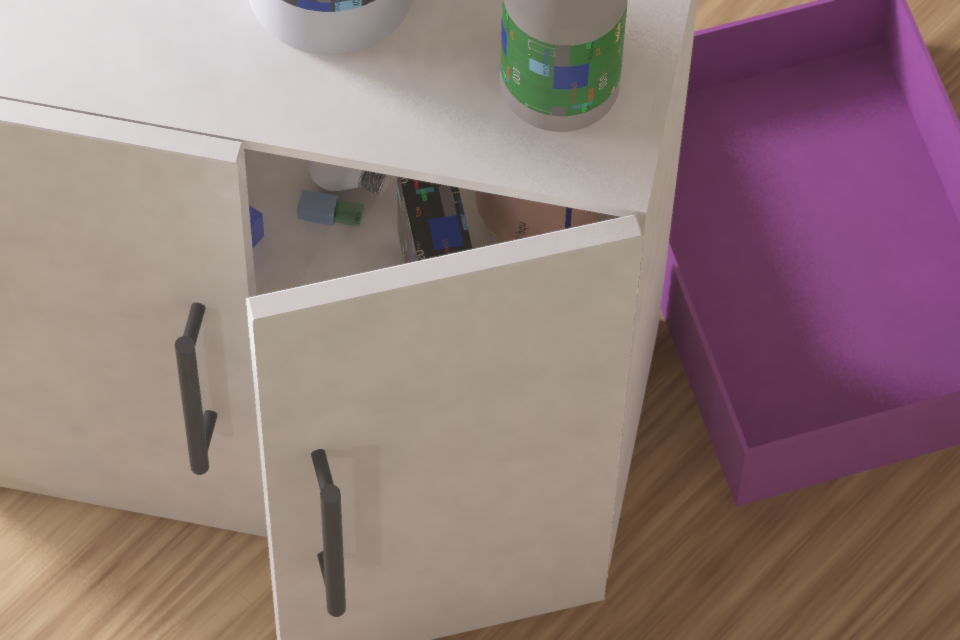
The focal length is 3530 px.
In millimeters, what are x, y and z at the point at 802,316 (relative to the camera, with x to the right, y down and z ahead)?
(206, -2, 2258)

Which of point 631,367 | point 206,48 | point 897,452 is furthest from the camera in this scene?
point 897,452

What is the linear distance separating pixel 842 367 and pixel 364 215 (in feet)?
1.23

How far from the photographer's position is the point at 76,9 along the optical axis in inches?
72.22

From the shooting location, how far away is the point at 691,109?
91.83 inches

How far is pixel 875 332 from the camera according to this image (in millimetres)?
2253

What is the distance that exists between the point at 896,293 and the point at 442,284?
1.900 feet

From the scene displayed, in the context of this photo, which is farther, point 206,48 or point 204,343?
point 204,343

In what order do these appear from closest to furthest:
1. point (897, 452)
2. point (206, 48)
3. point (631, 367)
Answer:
point (206, 48) < point (631, 367) < point (897, 452)

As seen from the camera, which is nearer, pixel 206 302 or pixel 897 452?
pixel 206 302

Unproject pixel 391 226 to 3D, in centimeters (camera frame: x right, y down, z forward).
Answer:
(-5.1, -5.4, 202.7)

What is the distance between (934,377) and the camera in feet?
7.34

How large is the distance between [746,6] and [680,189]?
6.04 inches

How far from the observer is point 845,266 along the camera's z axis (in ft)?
7.47

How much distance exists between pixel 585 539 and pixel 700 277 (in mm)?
262

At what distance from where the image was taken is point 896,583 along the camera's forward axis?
85.53 inches

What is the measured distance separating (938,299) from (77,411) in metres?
0.57

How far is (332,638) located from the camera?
6.915 feet

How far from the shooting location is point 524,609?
84.37 inches

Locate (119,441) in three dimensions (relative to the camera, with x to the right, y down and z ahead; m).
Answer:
(-0.214, 0.072, 2.102)

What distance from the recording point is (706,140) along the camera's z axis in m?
2.32

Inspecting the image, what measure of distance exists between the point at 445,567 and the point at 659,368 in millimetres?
253

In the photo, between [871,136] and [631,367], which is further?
[871,136]
